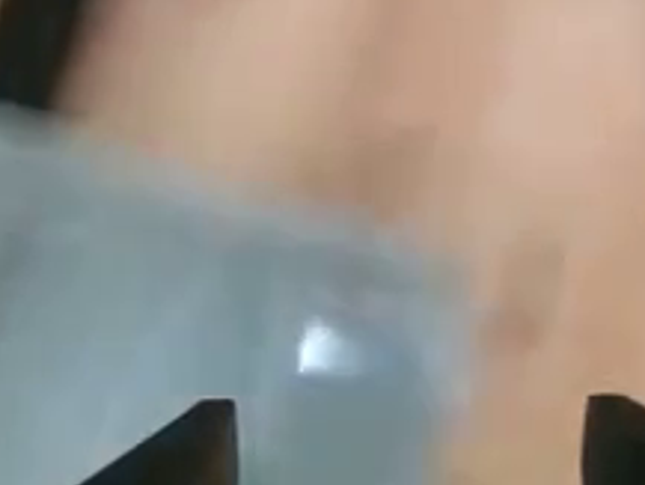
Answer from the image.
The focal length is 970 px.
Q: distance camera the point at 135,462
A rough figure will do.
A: 9 centimeters
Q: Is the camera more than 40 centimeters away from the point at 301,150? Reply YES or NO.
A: NO
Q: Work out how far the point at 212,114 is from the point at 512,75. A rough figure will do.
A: 9 centimeters
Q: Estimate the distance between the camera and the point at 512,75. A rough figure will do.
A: 27 centimeters
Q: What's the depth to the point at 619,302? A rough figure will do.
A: 26 centimeters
